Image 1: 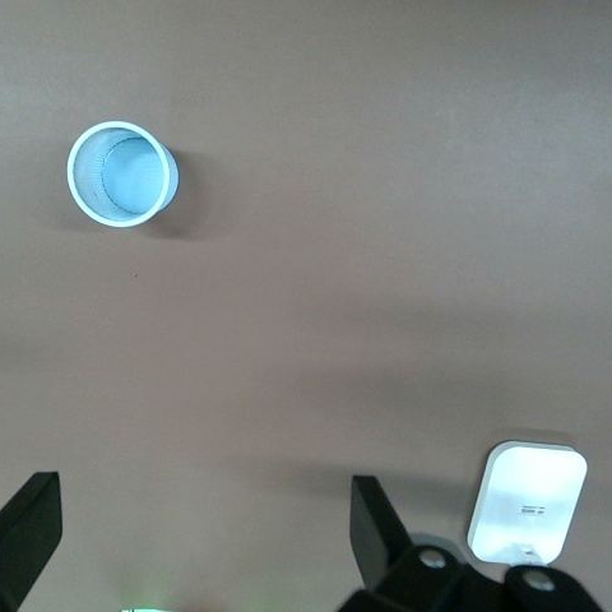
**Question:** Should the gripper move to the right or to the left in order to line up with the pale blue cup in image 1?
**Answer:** Left

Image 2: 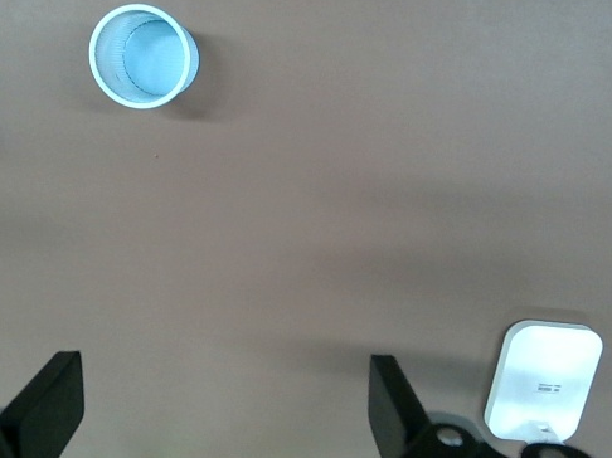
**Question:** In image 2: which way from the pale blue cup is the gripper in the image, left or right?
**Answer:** Right

